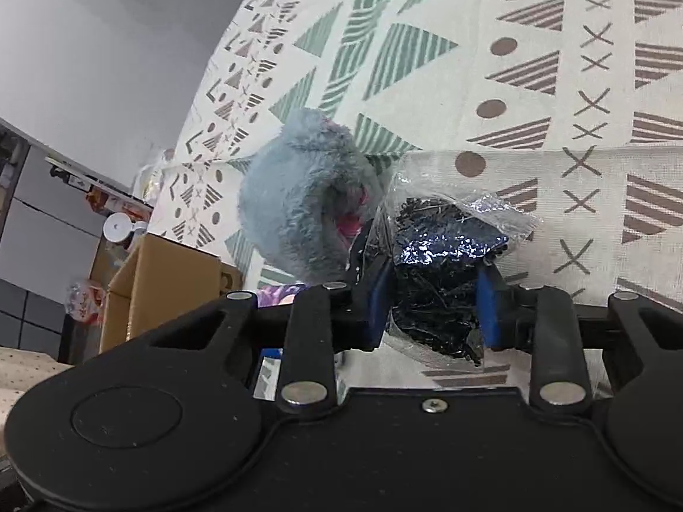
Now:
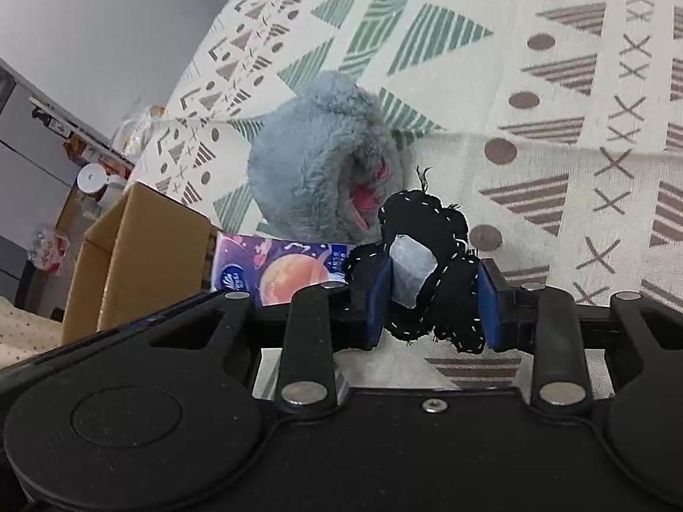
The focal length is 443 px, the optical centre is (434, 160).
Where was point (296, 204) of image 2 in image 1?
[283, 243]
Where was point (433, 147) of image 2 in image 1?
[408, 167]
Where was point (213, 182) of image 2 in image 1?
[223, 221]
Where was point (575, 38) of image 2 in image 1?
[537, 37]
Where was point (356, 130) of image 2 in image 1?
[330, 164]
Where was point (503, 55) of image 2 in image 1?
[469, 65]
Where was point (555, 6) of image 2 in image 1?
[515, 7]
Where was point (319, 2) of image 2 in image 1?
[300, 33]
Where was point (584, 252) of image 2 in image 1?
[559, 255]
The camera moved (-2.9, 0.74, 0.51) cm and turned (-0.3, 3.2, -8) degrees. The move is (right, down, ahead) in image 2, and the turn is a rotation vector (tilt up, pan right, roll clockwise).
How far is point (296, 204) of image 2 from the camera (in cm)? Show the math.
Match in image 1: (283, 243)
Lens distortion: too large to triangulate
Depth ~ 20.9 cm
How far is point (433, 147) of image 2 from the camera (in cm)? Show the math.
Match in image 1: (408, 167)
Lens distortion: small
Without the rotation = (408, 167) rotated by (0.3, -3.2, 8) degrees = (383, 159)
Parallax in x = 383 - 433 = -50 px
Pixels from centre = 383 - 434 = -51 px
Depth = (focal length * move right - pixels from centre * move ahead) / parallax = (443 * (-2.9) - (-51) * 0.51) / (-50) = (-1284.7 - (-26.01)) / (-50) = -1258.69 / (-50) = 25.2 cm
